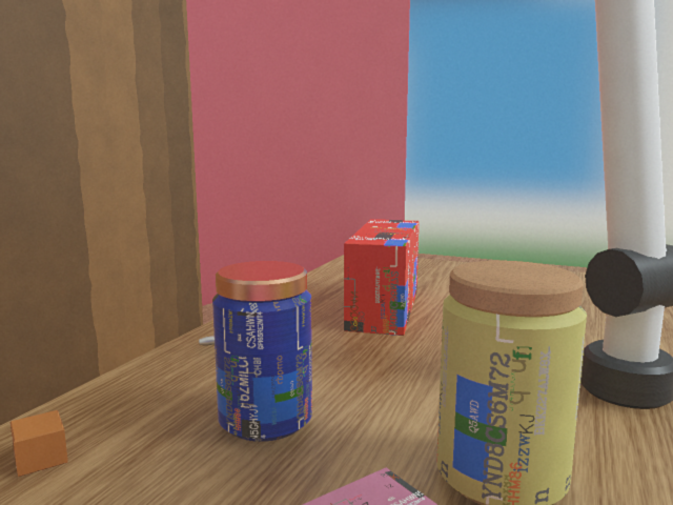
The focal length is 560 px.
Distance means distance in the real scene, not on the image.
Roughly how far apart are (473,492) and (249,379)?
0.16 metres

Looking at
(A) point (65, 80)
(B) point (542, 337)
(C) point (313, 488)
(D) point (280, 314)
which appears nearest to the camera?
(B) point (542, 337)

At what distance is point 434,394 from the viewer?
47.1 cm

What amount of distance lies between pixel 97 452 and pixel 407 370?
0.27 metres

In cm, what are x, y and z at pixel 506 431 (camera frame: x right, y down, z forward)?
(9.3, 9.9, 30.9)

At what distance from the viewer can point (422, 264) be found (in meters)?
0.94

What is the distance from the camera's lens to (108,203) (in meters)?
0.95

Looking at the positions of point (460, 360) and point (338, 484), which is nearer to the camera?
point (460, 360)

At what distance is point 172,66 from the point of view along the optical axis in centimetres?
106.8

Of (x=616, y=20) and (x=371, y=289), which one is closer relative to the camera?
(x=616, y=20)

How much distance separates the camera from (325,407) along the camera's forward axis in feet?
1.47

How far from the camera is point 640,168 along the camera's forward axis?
0.43 meters

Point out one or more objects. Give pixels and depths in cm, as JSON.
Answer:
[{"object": "block", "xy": [38, 442], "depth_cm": 35.9}, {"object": "box", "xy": [381, 277], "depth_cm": 59.8}, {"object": "jar", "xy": [510, 381], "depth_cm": 30.3}]

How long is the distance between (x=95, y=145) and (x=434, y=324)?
24.73 inches

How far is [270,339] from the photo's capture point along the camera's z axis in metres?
0.38

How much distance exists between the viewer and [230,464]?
37.1 cm

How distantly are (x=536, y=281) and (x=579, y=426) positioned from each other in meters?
0.17

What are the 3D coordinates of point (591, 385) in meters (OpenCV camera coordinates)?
(0.210, 0.110, 0.463)
